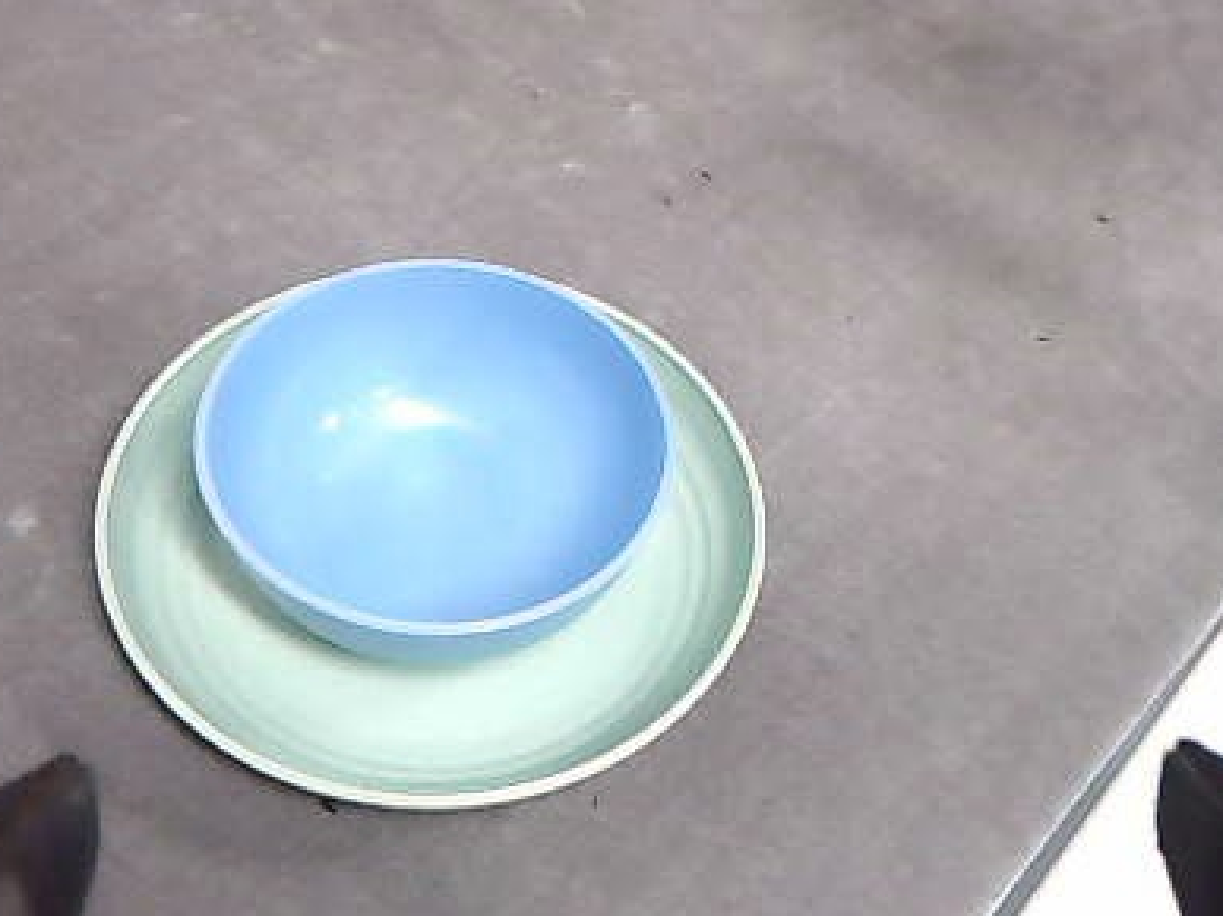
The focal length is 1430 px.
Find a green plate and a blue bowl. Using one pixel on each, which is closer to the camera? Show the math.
Green plate: pixel (523, 724), depth ≈ 42.1 cm
Blue bowl: pixel (431, 440), depth ≈ 47.3 cm
Compare the depths: 42.1 < 47.3
Closer: green plate
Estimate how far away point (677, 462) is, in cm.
47.6
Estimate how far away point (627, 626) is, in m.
0.44
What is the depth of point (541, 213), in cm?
55.5
